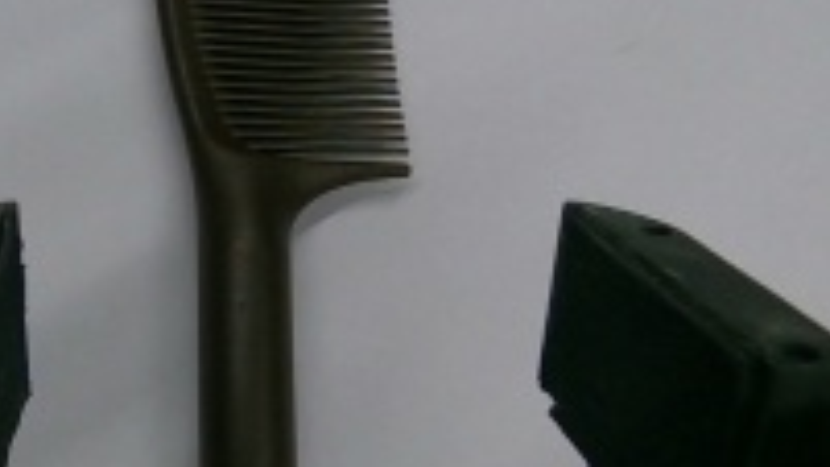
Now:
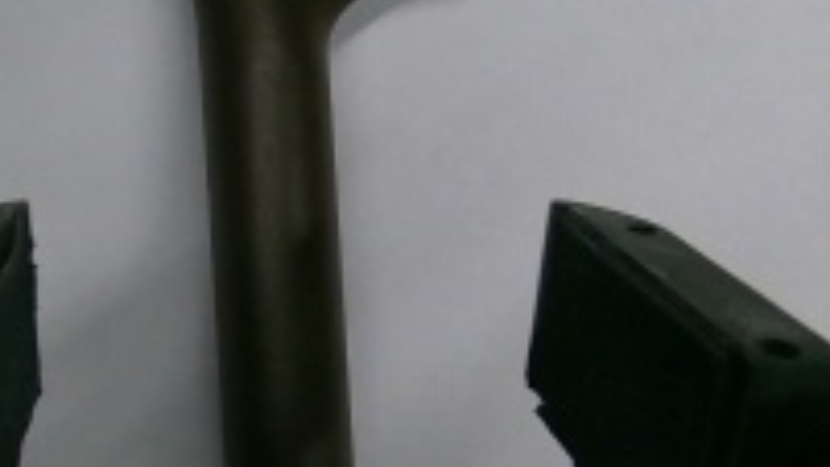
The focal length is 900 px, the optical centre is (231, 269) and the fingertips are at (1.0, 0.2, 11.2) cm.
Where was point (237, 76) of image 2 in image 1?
[222, 250]
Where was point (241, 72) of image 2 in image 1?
[225, 247]
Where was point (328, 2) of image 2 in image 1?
[290, 202]
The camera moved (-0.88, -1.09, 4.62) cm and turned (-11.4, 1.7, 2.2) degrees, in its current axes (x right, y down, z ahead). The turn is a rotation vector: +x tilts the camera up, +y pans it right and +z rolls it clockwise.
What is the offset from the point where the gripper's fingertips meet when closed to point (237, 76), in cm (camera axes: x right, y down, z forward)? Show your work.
In image 1: (222, 250)
Lens distortion: small
Without the rotation = (222, 250) rotated by (11.4, -1.7, -2.2) degrees = (190, 69)
Disparity in x = 190 - 237 = -47 px
Pixels from centre = 190 - 231 = -41 px
Depth = (focal length * move right - pixels from centre * move ahead) / disparity = (900 * (-0.88) - (-41) * 4.62) / (-47) = (-792 - (-189.42)) / (-47) = -602.58 / (-47) = 12.8 cm
Right of the camera = (x - centre x) * depth / focal length = (237 - 231) * 12.8 / 900 = 0.1 cm
Down from the camera = (y - centre y) * depth / focal length = (76 - 269) * 12.8 / 900 = -2.7 cm
Offset = (right, down, depth) - fingertips = (0.1, -2.7, 12.8) - (1.0, 0.2, 11.2) = (-0.9, -2.9, 1.6) cm
Would the fingertips close on that exact spot? no
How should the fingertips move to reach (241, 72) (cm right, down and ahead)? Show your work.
In image 1: (225, 247)
Lens distortion: small
Without the rotation = (225, 247) rotated by (11.4, -1.7, -2.2) degrees = (193, 65)
Disparity in x = 193 - 241 = -48 px
Pixels from centre = 193 - 231 = -38 px
Depth = (focal length * move right - pixels from centre * move ahead) / disparity = (900 * (-0.88) - (-38) * 4.62) / (-48) = (-792 - (-175.56)) / (-48) = -616.44 / (-48) = 12.8 cm
Right of the camera = (x - centre x) * depth / focal length = (241 - 231) * 12.8 / 900 = 0.1 cm
Down from the camera = (y - centre y) * depth / focal length = (72 - 269) * 12.8 / 900 = -2.8 cm
Offset = (right, down, depth) - fingertips = (0.1, -2.8, 12.8) - (1.0, 0.2, 11.2) = (-0.9, -3.0, 1.6) cm
Would the fingertips close on that exact spot? no
